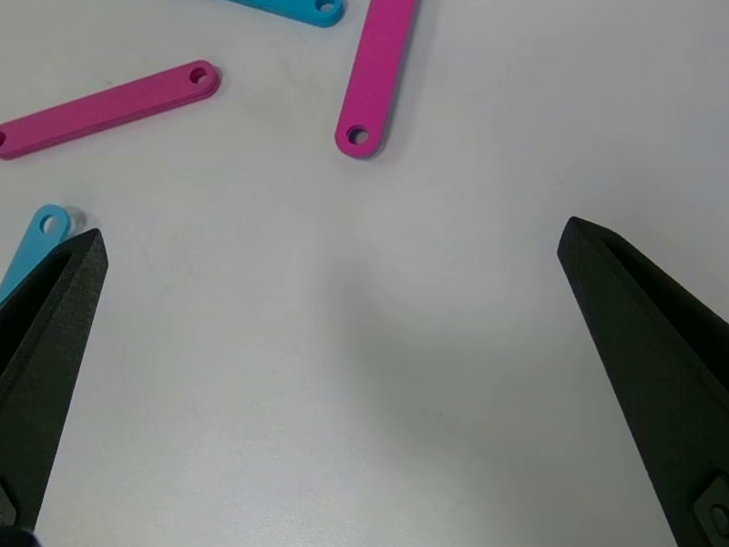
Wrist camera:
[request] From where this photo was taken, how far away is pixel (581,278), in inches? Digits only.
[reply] 4.8
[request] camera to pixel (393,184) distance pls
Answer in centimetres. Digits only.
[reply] 26.2
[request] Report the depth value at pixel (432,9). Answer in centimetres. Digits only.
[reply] 28.3
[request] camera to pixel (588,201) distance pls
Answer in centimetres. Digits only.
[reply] 25.2
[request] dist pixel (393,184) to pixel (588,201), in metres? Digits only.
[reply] 0.079
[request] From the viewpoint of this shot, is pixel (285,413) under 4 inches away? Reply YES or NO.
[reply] NO
